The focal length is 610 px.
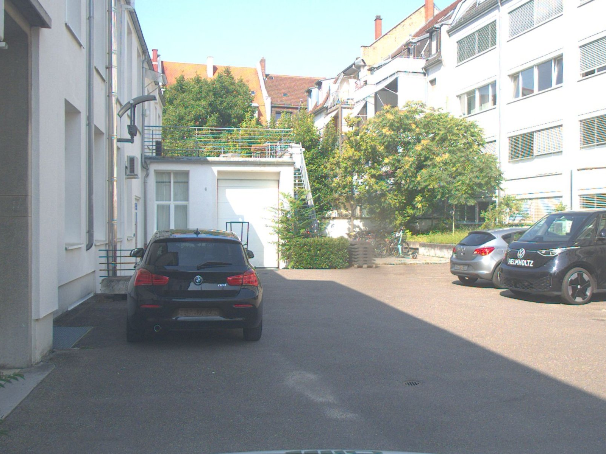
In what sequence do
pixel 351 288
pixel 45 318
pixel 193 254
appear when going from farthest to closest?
pixel 351 288
pixel 193 254
pixel 45 318

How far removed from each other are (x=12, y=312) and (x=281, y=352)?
121 inches

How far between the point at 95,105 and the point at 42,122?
675cm

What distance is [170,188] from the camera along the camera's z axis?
23.7m

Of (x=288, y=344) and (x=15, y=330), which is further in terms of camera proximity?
(x=288, y=344)

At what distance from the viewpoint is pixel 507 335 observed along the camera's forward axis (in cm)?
886

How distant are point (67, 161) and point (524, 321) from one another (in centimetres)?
863

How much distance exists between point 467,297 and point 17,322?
9718mm

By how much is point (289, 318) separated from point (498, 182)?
2188cm

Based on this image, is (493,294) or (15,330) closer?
(15,330)

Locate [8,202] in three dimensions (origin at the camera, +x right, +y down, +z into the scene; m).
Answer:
(-3.01, -0.24, 6.26)

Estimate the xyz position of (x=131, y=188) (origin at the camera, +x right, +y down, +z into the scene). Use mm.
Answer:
(-5544, -1185, 19749)

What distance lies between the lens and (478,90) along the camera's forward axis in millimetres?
34654

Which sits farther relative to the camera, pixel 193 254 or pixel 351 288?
pixel 351 288

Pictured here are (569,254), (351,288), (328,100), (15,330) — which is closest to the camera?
(15,330)

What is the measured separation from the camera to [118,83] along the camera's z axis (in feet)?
55.8

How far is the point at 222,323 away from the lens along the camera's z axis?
7.47 meters

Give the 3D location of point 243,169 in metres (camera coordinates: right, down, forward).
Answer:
(-2.29, -2.12, 23.53)

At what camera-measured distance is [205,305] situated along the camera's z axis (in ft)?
24.4

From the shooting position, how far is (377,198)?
1343 inches

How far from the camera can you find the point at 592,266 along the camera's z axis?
41.5 feet

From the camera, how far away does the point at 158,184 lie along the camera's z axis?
2376 centimetres

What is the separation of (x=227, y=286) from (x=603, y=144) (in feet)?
74.3
